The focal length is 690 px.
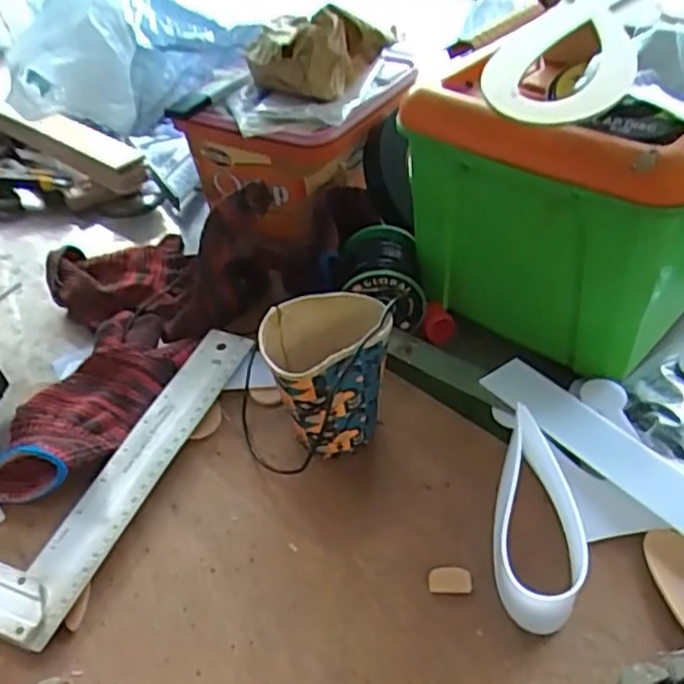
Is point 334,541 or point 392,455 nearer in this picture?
point 334,541

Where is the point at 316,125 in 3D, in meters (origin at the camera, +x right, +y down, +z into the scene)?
(-0.022, -0.187, 0.599)

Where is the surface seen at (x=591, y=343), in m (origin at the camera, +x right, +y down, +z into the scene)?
(0.176, 0.001, 0.487)

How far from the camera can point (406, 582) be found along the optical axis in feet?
1.322

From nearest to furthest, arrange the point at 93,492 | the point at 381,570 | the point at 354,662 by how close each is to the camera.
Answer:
the point at 354,662 → the point at 381,570 → the point at 93,492

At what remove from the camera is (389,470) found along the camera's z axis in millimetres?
458

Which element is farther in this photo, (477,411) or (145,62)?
(145,62)

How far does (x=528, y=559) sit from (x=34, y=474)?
1.051ft

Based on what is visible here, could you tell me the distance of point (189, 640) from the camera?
38.4 centimetres

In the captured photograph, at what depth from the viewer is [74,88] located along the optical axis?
58.6 cm

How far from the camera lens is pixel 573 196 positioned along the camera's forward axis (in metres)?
0.424

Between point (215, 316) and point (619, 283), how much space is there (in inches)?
11.86

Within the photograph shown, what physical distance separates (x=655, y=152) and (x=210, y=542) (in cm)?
34.7

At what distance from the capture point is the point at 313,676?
36.8cm

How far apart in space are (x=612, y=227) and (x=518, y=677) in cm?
26.3

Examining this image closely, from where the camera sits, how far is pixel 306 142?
1.969ft

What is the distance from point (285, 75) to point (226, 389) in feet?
0.995

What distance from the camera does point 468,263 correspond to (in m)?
0.535

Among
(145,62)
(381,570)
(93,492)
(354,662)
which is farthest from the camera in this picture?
(145,62)

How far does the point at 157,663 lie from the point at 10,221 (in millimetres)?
551

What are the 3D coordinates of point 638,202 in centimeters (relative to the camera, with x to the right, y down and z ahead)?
(17.1, -8.0, 39.8)

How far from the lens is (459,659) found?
0.367 metres

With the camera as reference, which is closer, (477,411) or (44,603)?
(44,603)
